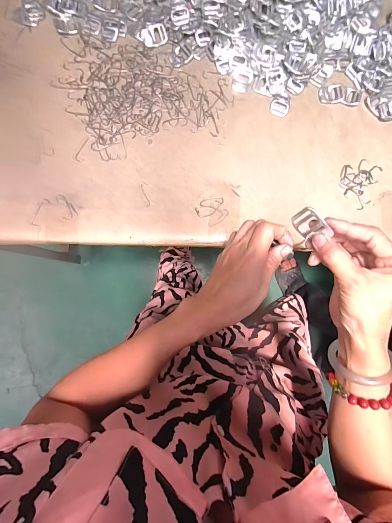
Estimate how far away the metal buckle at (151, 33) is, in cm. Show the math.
Endpoints: (135, 36), (168, 36)
Real span ~ 5.2 cm
Apparent span = 168 - 135 = 33 px
Focal length ~ 290 px
Depth = focal length * real span / apparent span = 290 * 5.2 / 33 = 45.7 cm
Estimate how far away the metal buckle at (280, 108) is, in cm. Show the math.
Endpoints: (280, 96), (280, 117)
Real span ~ 3.3 cm
Apparent span = 117 - 96 = 21 px
Depth = focal length * real span / apparent span = 290 * 3.3 / 21 = 45.6 cm
